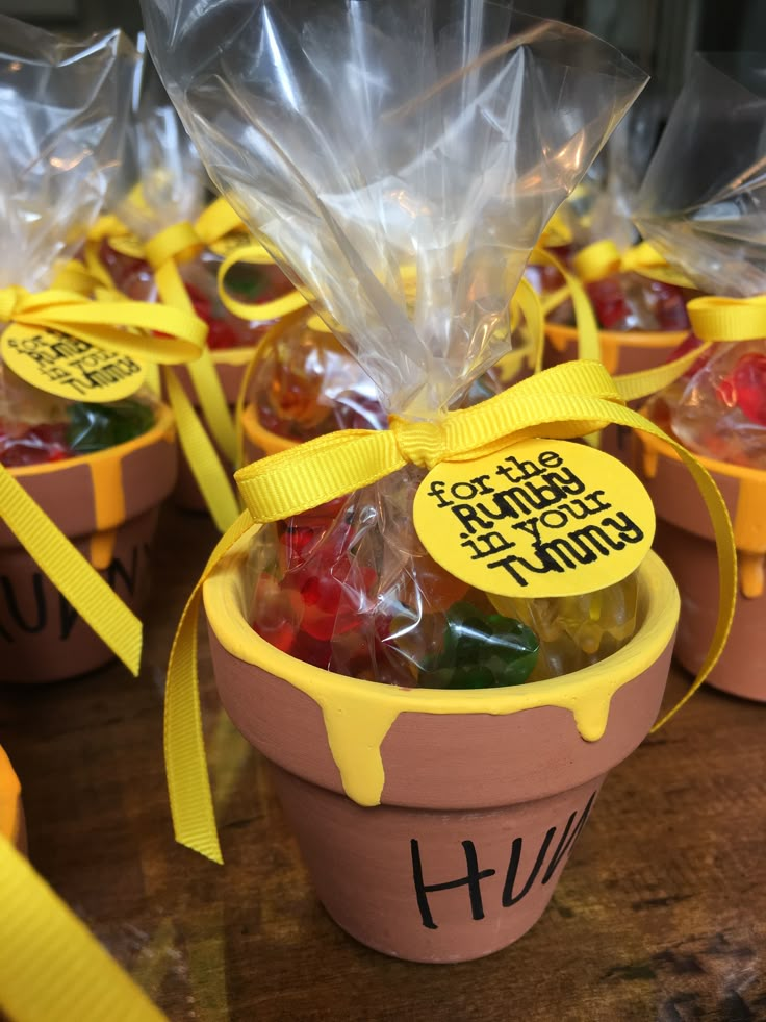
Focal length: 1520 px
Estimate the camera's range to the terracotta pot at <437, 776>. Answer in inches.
9
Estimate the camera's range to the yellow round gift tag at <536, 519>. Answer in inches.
10
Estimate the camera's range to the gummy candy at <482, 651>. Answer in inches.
9
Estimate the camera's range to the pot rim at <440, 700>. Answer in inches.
9
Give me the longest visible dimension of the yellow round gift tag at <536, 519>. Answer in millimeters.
39
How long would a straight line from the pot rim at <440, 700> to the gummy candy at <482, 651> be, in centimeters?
2
